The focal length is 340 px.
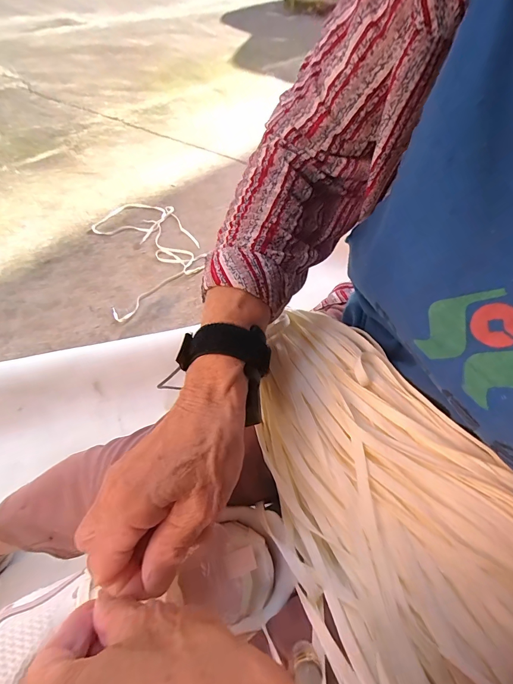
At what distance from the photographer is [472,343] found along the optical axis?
199 mm

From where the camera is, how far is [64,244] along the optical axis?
3.676ft

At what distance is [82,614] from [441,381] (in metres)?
0.249

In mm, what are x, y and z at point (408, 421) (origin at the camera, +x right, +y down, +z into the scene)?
(115, 61, 255)

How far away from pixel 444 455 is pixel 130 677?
216 millimetres

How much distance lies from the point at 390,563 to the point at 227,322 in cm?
19.0

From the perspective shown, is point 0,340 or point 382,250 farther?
point 0,340

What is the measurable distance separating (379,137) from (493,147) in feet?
0.269

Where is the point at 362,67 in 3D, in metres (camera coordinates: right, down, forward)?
(0.062, -0.159, 0.195)

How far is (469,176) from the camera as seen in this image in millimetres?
168

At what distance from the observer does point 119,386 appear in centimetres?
69.4

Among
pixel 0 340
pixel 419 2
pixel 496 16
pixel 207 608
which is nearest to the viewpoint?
pixel 496 16

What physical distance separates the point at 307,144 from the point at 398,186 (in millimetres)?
78

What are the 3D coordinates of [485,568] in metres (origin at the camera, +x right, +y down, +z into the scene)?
(0.136, 0.135, 0.199)

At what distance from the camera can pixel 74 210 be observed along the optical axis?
4.117 feet

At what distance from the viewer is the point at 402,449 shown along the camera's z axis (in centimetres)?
24.5

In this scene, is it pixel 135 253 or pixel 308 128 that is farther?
pixel 135 253

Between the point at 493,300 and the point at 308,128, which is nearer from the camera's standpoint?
the point at 493,300

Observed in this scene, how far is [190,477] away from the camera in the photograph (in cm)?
17.5

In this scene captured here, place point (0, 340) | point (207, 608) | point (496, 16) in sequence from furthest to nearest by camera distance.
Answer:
point (0, 340) > point (207, 608) > point (496, 16)

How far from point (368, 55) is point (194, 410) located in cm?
22.4

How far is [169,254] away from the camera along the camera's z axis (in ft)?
3.486

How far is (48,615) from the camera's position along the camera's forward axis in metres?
0.210
